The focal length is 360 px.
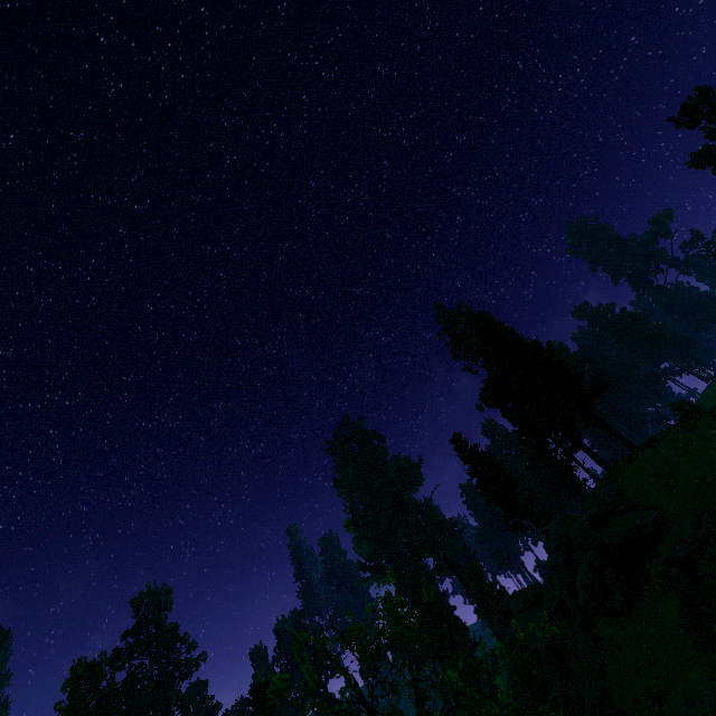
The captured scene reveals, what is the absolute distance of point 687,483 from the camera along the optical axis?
671 inches

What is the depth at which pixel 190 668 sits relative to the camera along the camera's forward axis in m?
72.8

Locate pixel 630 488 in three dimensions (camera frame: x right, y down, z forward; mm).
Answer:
(15468, 7401, 20328)

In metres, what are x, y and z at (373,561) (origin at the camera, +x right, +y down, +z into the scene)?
(3.29, 44.17, 77.88)

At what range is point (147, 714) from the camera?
65562 mm

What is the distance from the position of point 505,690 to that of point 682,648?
73762mm

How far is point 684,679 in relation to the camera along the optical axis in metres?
14.8

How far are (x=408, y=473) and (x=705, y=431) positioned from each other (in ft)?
187

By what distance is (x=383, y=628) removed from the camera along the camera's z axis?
25.5 feet

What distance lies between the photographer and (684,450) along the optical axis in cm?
1825

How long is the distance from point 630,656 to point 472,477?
76.7 feet

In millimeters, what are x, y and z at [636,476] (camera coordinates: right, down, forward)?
(15786, 6702, 20328)

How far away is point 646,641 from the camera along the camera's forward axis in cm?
1727

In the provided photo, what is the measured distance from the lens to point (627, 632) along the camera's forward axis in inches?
744

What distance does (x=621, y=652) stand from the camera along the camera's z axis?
19516mm
